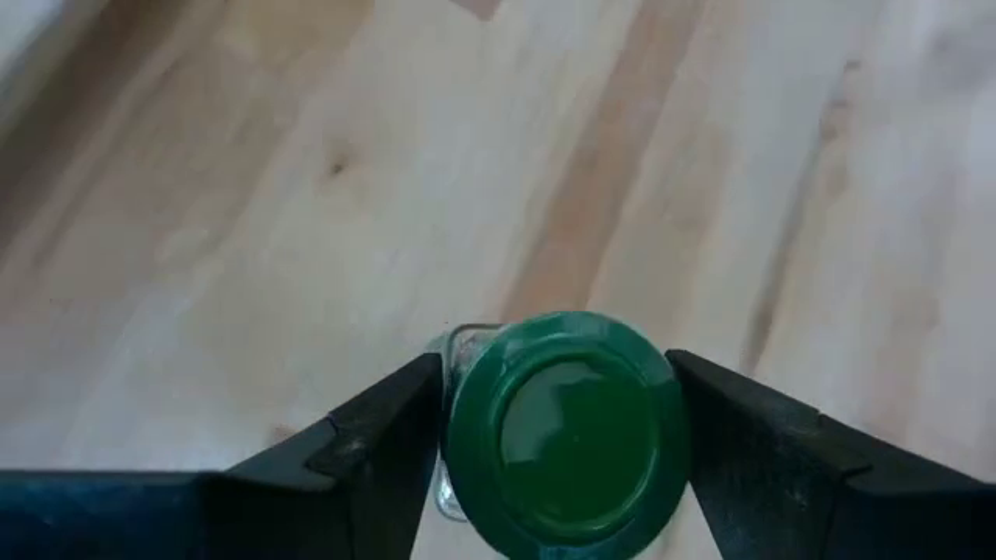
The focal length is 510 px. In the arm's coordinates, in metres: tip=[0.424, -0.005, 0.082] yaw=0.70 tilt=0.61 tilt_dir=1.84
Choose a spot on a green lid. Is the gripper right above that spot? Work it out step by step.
Green lid: pixel (565, 450)
Going straight down, the gripper lands at: (547, 372)
Offset right in the image: about -0.007 m (measured parallel to the ground, though from here the point appears right of the landing spot)
Offset up in the image: about -0.014 m
Image right, in the arm's axes = (cos(yaw), sin(yaw)) = (cos(0.70), sin(0.70)) = (0.765, 0.644)
Image up, in the arm's axes = (-sin(yaw), cos(yaw)) = (-0.644, 0.765)
Move = offset right * image right + offset up * image up = -0.007 * (0.765, 0.644) + (-0.014) * (-0.644, 0.765) = (0.004, -0.015) m
Goal = tip + move = (0.424, -0.005) + (0.004, -0.015) = (0.428, -0.020) m
Length of the move = sqrt(0.004^2 + (-0.015)^2) = 0.016 m
Lined up (within 0.02 m)? 0.016 < 0.02, so yes
